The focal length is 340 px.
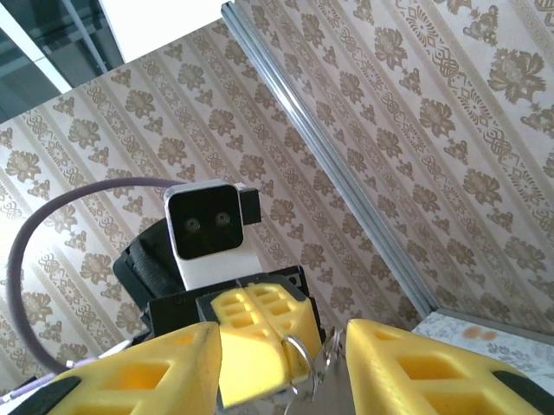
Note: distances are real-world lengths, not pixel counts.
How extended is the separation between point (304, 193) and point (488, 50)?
1.722ft

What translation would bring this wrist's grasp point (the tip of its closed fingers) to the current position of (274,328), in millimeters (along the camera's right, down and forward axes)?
(-3, 15, 48)

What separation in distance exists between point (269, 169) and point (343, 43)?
348 mm

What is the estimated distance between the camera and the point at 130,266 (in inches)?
10.78

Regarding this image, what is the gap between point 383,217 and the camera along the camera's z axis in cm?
87.1

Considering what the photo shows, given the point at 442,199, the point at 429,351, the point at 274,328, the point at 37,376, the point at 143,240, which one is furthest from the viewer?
the point at 37,376

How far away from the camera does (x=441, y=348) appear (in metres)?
0.07

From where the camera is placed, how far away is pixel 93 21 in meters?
2.68

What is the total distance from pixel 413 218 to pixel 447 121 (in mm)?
286

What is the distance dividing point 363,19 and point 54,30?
296.4 centimetres

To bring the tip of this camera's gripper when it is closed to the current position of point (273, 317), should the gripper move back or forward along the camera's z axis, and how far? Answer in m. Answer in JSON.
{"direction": "forward", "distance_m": 0.059}

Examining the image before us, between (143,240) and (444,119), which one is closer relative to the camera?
(143,240)

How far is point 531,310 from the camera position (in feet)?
2.01

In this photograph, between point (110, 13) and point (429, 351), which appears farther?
point (110, 13)

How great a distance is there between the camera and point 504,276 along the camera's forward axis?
623 mm

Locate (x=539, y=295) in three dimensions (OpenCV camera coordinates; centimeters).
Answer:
(45.0, 15.3, 57.8)

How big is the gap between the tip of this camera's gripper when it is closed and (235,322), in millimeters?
67

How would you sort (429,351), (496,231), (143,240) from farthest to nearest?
(496,231)
(143,240)
(429,351)

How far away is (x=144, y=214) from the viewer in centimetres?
78.0

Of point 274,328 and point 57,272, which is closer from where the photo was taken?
point 274,328

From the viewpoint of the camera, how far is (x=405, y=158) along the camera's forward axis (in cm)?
66.3

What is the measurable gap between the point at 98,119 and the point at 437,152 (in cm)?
72.6

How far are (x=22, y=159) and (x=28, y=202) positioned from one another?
0.314 feet

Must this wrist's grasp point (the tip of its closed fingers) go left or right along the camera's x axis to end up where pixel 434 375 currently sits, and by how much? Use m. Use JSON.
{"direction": "right", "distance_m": 0.032}

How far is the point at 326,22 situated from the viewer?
24.47 inches

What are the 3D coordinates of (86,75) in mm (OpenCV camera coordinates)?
(-1743, -1192, 3027)

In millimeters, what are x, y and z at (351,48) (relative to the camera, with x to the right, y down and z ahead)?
(130, -288, 611)
